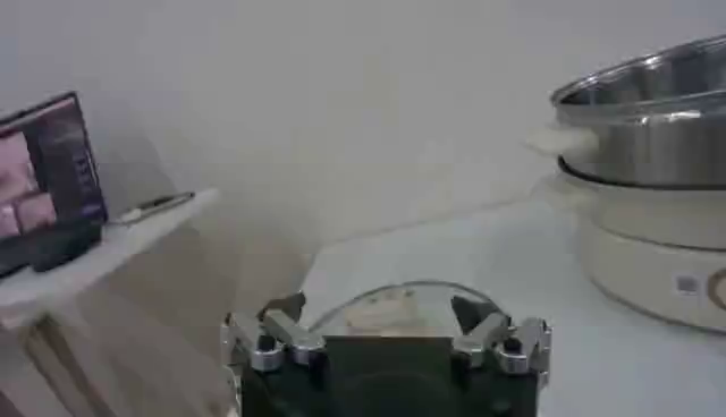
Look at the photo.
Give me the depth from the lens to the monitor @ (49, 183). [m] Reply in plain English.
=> It's 0.738 m away.
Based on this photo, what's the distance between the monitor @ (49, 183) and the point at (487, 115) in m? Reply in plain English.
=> The distance is about 0.860 m.
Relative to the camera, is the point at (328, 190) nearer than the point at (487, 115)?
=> no
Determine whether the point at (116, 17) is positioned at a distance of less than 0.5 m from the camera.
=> no
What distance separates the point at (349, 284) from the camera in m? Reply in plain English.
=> Around 0.642 m.
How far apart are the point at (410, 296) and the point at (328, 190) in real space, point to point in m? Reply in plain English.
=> roughly 0.331 m
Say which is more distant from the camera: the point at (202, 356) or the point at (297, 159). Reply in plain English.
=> The point at (202, 356) is further away.
